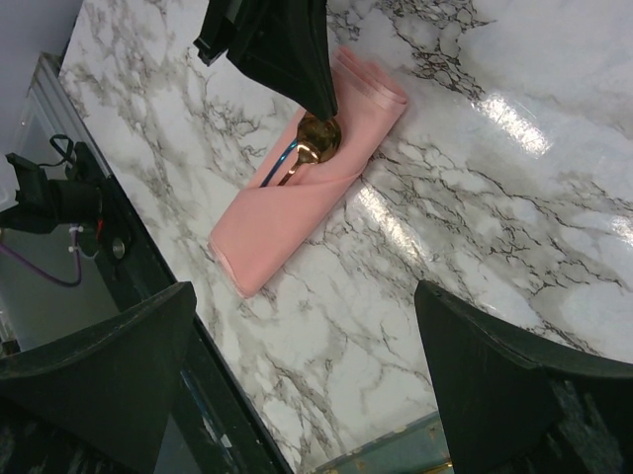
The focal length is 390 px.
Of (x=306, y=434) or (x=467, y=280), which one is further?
(x=306, y=434)

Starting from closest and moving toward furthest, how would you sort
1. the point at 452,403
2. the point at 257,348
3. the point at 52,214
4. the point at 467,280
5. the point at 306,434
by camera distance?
the point at 452,403 → the point at 467,280 → the point at 306,434 → the point at 257,348 → the point at 52,214

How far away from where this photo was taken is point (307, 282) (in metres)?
0.38

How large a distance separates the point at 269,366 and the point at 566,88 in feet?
1.19

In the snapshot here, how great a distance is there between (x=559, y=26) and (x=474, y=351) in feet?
0.85

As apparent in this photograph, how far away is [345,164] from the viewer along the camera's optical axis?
12.73 inches

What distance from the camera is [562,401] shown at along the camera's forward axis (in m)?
0.06

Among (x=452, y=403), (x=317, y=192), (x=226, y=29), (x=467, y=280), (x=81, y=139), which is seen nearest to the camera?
(x=452, y=403)

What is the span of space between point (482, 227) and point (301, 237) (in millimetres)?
155

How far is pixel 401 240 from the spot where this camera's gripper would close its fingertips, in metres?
0.19

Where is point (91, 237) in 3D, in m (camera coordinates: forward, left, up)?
(0.600, 0.355, 0.002)

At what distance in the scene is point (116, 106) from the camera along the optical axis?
0.54 metres

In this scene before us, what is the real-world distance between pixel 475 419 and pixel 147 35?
1.837ft

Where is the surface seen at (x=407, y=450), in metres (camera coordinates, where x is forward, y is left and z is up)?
(0.331, -0.076, -0.182)

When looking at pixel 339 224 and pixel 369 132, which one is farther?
pixel 339 224

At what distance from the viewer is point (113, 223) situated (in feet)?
1.83

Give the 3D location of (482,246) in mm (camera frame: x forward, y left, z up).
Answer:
(290, -122, -5)

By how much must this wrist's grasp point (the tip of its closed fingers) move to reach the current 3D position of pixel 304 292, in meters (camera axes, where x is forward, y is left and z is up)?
(0.236, 0.009, -0.034)

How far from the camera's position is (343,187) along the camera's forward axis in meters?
0.33

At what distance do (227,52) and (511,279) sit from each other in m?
0.26

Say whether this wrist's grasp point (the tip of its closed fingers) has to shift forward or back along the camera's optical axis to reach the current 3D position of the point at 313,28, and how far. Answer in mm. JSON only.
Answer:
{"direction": "forward", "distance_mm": 95}

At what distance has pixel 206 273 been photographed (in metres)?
0.46

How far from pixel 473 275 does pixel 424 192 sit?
7.4 centimetres

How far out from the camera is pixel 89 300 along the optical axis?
621mm

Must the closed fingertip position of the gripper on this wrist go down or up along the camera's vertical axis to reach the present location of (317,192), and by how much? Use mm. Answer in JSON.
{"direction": "up", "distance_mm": 60}

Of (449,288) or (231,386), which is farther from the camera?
(231,386)

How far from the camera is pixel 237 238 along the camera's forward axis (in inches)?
15.69
